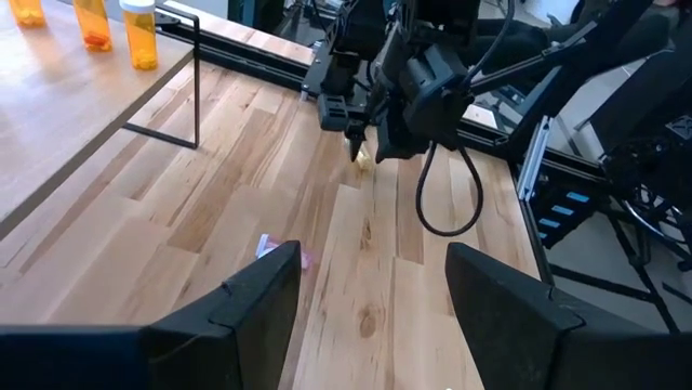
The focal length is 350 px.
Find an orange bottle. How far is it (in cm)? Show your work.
Location: (100, 36)
Edges: (81, 28), (107, 22)
Apparent size = √((107 - 81)² + (28 - 22)²) = 27 px
Actual size ≈ 2.3 cm
Depth = focal length · actual size / apparent size = 350 · 2.3 / 27 = 29.8 cm
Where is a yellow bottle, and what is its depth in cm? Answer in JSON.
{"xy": [141, 31], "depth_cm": 30.9}
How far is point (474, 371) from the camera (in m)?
0.380
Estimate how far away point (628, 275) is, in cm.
188.4
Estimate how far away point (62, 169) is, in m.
0.237
